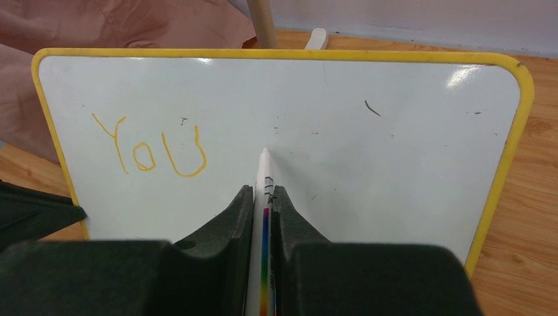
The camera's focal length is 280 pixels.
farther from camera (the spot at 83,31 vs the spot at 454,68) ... spot at 83,31
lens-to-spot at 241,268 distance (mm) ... 88
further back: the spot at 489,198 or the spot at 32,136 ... spot at 32,136
